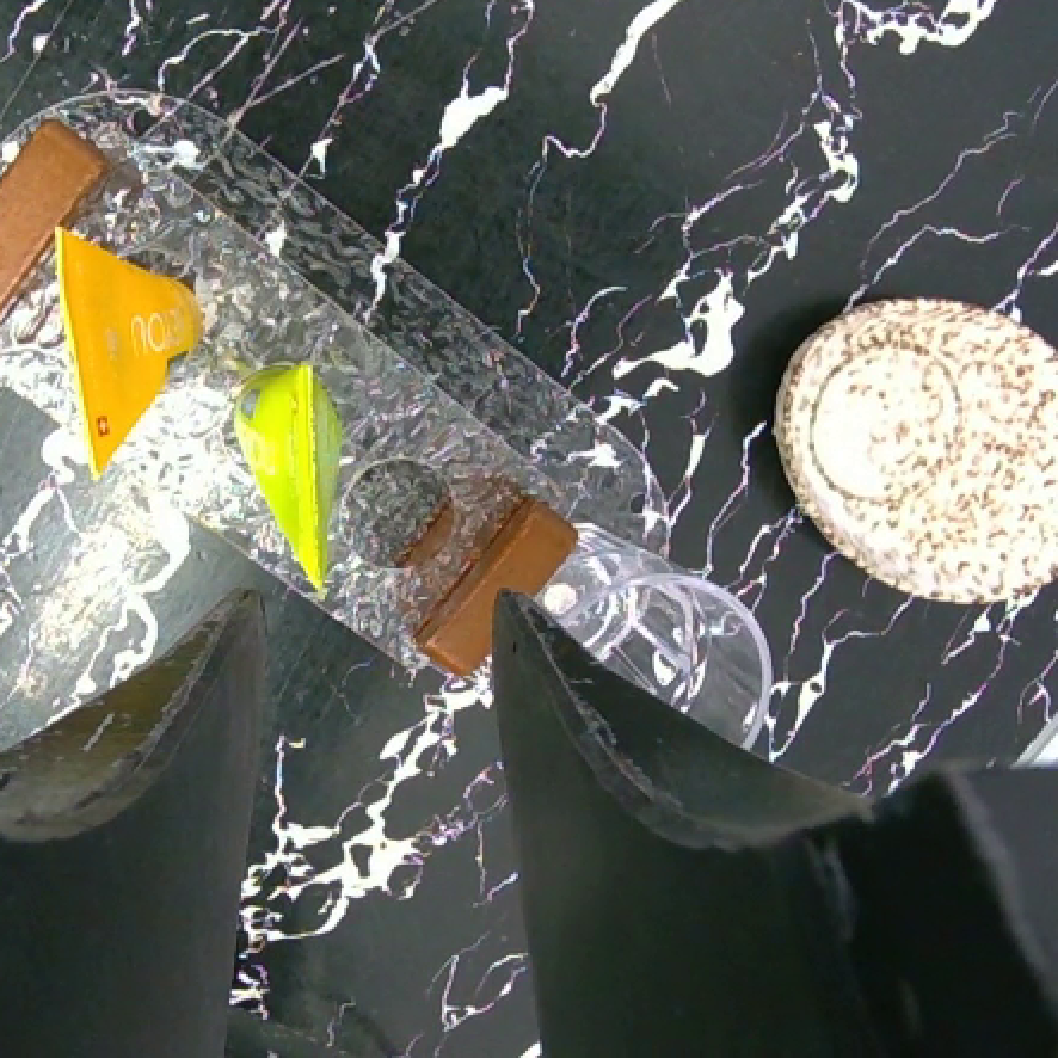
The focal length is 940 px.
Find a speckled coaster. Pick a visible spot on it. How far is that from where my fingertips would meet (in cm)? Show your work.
Where the fingertips would meet: pixel (382, 617), depth ≈ 14.9 cm
Speckled coaster: pixel (944, 447), depth ≈ 38.5 cm
Ahead = object depth - fingertip depth = 38.5 - 14.9 = 23.6 cm
Right of the fingertips ≈ 23.0 cm
Down from the fingertips ≈ -3.9 cm
Distance = √(ahead² + right² + down²) = √(23.6² + 23.0² + (-3.9)²) = 33.2 cm
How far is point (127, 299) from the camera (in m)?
0.204
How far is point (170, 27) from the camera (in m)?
0.308
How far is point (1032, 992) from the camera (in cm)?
3.1
